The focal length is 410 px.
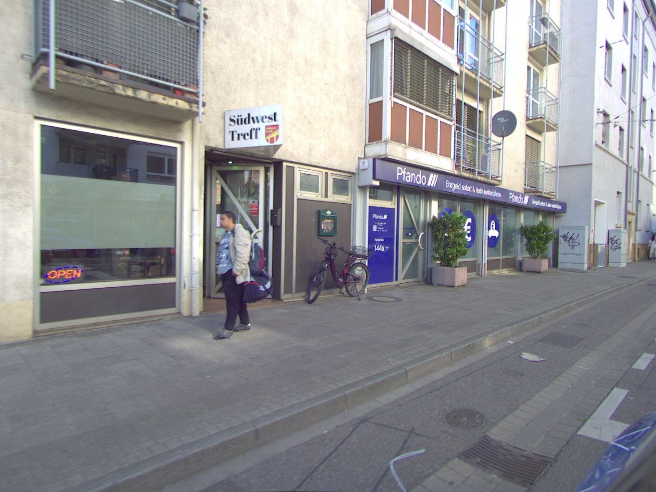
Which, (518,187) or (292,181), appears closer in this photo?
(292,181)

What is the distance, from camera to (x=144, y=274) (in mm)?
6817

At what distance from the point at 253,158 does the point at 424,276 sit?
6.16 m

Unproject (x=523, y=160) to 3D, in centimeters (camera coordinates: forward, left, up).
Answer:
(1630, -752, 318)

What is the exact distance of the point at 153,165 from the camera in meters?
8.00

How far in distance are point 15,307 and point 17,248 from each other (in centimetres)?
67

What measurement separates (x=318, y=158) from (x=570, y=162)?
52.0 feet

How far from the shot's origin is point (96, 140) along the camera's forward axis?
229 inches

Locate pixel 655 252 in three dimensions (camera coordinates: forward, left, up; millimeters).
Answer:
(27382, -20631, -406)

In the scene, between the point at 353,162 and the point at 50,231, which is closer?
the point at 50,231

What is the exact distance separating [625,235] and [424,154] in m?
16.5

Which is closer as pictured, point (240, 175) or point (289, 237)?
point (289, 237)

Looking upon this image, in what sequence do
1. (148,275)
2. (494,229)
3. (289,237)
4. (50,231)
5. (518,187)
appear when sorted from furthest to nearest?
(518,187)
(494,229)
(289,237)
(148,275)
(50,231)

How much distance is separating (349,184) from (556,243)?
14.5m

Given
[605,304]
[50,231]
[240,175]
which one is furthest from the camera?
[605,304]

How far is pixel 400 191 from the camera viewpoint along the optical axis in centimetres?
1039

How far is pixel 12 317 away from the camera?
14.8ft

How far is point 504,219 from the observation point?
15.3 meters

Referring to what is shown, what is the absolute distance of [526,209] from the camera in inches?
655

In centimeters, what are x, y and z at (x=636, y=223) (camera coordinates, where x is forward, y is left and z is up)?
(2607, -1855, 134)

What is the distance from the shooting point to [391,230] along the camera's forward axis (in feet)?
33.4

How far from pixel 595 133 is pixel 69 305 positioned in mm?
20893

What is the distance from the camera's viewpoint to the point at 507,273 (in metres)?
14.5
